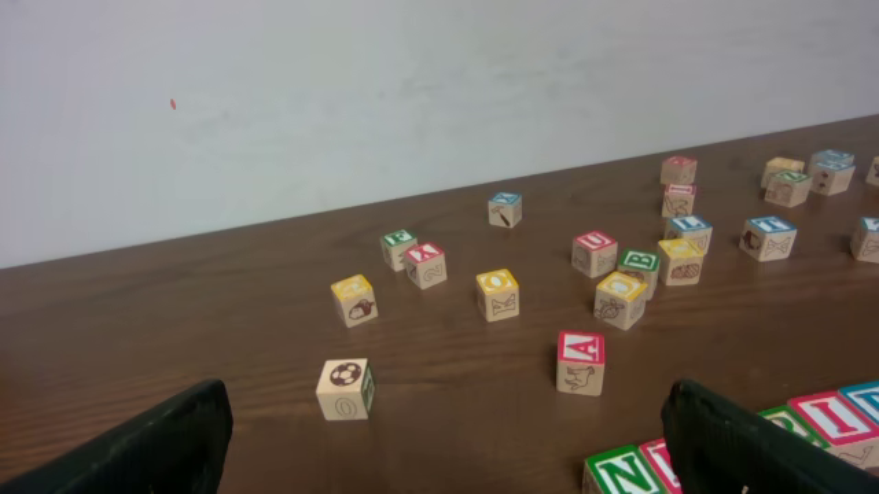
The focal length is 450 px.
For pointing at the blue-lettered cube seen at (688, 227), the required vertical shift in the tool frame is down.
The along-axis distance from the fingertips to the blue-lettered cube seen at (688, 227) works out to 31.8 cm.
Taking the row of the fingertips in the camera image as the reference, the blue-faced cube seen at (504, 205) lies above it.
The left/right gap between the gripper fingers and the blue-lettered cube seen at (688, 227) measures 23.4 cm to the right.
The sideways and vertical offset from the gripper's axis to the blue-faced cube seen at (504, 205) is 7.0 cm to the right and 10.9 cm down.
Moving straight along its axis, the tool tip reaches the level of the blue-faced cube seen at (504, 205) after 41.1 cm.
